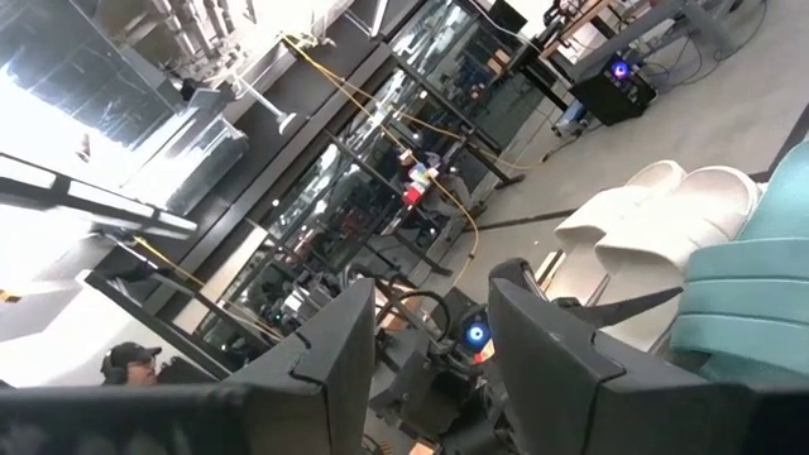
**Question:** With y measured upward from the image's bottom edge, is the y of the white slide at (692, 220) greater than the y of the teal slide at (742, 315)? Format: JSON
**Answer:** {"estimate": "yes"}

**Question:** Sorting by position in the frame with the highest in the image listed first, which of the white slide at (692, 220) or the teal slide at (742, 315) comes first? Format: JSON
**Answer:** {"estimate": "the white slide"}

